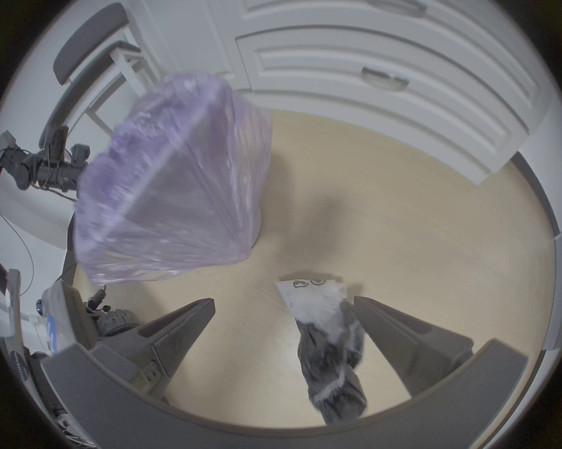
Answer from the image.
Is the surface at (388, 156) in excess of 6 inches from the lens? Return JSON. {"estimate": true}
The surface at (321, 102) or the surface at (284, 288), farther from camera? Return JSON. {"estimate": "surface at (321, 102)"}
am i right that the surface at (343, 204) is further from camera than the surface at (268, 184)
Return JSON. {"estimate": false}
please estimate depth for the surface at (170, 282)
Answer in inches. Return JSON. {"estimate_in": 11.8}
